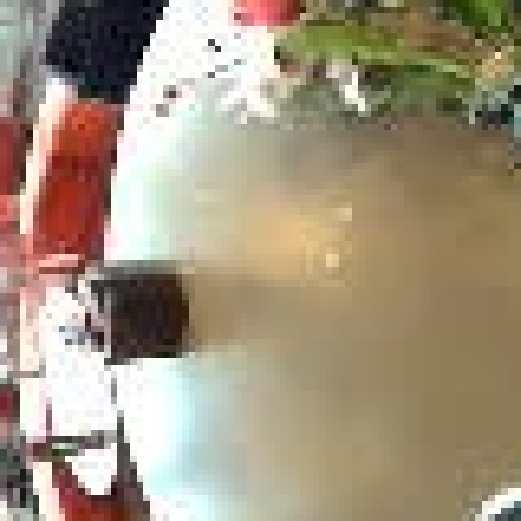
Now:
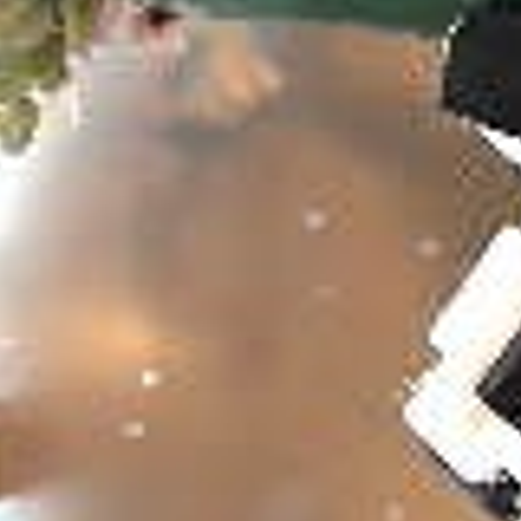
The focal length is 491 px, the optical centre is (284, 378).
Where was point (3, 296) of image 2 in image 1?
[203, 156]
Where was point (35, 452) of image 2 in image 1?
[238, 302]
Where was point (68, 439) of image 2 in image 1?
[271, 287]
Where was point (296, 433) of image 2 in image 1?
[499, 263]
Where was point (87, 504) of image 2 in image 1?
[289, 349]
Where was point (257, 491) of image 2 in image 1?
[458, 322]
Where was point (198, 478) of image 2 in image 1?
[400, 313]
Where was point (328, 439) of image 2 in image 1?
out of view
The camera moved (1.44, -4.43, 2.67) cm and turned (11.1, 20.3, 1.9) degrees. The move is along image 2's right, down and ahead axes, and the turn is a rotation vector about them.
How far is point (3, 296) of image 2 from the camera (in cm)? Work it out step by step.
Same point in image 1: (203, 156)
Lens distortion: too large to triangulate
Estimated depth ~ 43.3 cm
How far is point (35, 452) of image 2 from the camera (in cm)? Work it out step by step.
Same point in image 1: (238, 302)
Lens distortion: too large to triangulate
Estimated depth ~ 40.4 cm
